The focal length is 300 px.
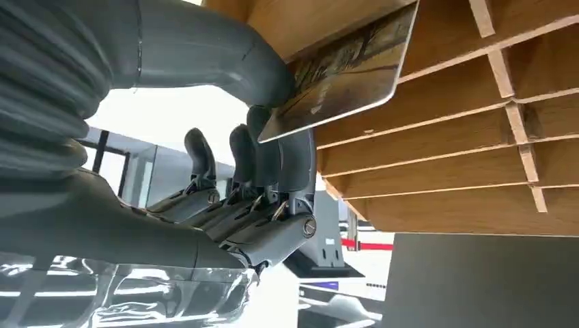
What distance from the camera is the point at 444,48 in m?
0.099

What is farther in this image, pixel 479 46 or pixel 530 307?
pixel 530 307

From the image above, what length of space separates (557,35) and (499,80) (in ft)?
0.080

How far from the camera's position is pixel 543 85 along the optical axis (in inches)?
3.78

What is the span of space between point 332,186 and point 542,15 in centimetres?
12.8

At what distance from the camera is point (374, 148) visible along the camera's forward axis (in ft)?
0.523

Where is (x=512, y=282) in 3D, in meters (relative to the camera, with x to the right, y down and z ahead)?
(0.158, 0.083, 0.208)

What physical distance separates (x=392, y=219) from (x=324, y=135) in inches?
3.12

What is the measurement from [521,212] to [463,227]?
2.8 cm

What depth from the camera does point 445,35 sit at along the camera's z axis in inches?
3.98

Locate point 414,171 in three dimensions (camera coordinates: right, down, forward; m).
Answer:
(0.069, 0.003, 0.164)

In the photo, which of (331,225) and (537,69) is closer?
(537,69)

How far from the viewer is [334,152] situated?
178mm

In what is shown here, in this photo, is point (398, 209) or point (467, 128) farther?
point (398, 209)

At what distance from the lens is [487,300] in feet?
0.695

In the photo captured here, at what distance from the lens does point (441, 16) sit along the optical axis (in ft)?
0.347

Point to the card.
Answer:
(348, 72)

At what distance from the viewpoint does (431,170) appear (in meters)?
0.158
